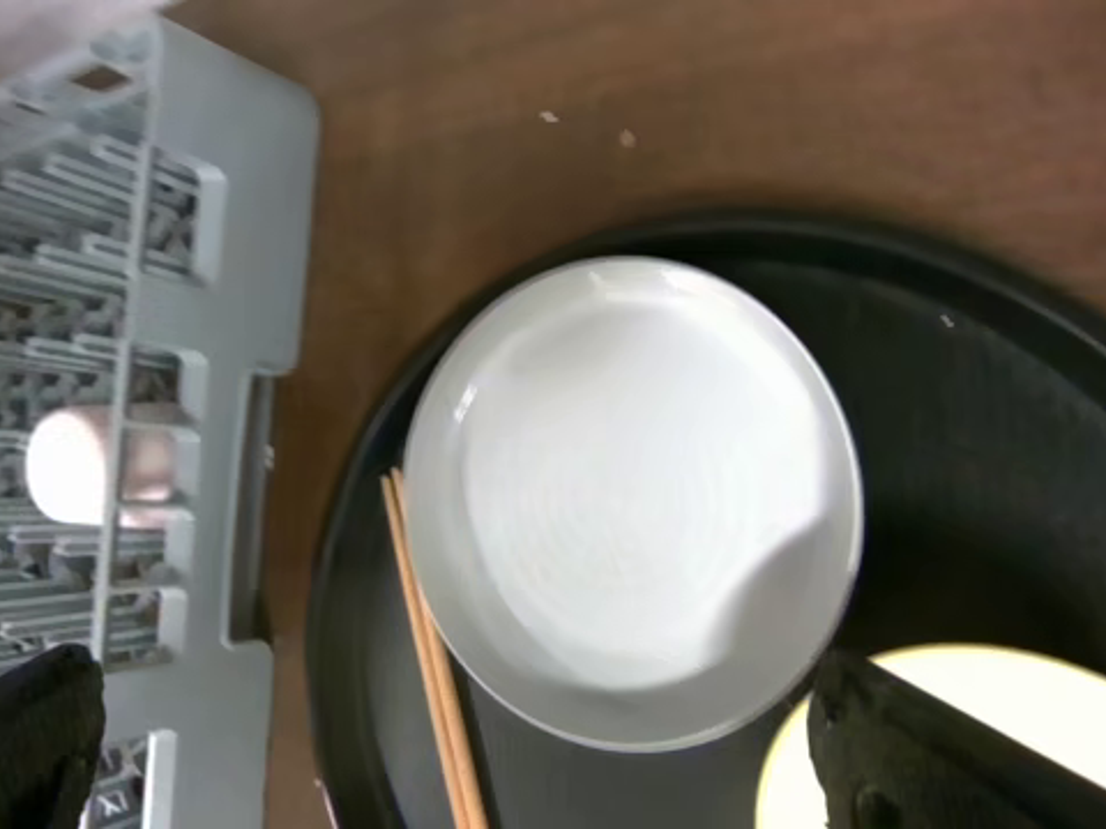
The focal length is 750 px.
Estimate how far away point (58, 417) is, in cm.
37.2
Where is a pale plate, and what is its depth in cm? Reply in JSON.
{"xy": [634, 503], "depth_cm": 29.8}
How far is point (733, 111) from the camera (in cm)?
29.7
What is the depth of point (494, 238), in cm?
35.8
